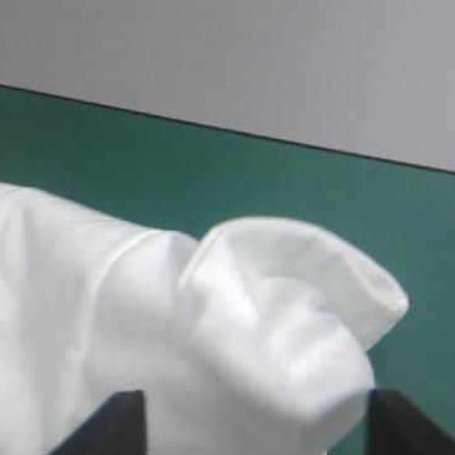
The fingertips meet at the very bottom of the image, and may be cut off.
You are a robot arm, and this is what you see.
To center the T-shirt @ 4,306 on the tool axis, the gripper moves 11.6 cm to the left and 4.7 cm down.
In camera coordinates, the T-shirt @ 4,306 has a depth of 29.7 cm.
